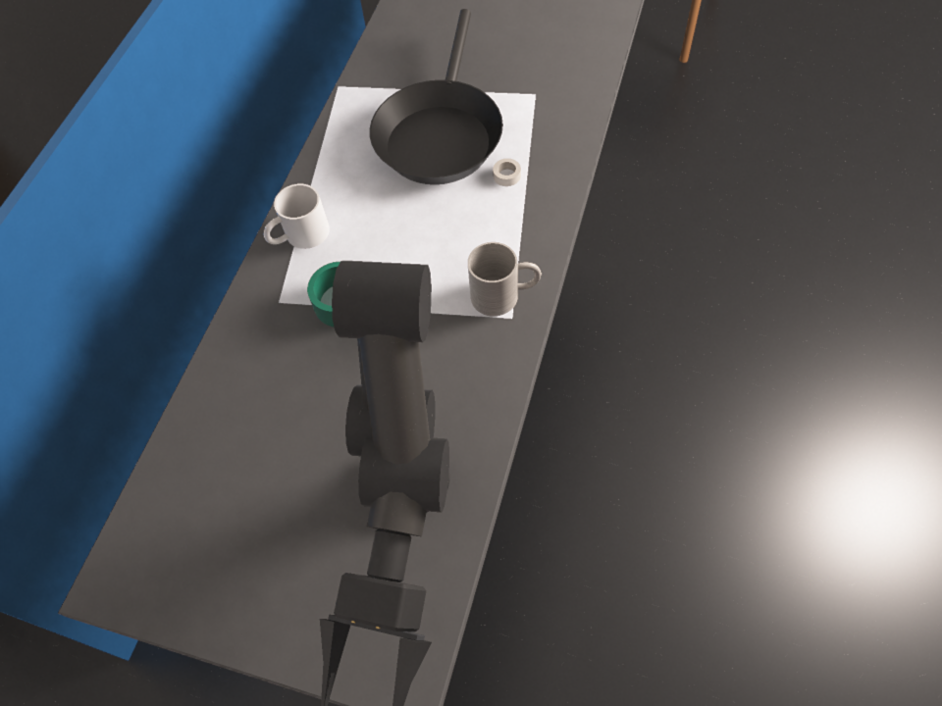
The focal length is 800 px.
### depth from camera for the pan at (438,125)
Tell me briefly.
It's 4.9 ft away.

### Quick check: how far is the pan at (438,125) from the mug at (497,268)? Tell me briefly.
That's roughly 1.2 ft.

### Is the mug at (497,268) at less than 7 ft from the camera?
yes

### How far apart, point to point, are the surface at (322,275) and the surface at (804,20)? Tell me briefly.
About 7.7 ft apart.

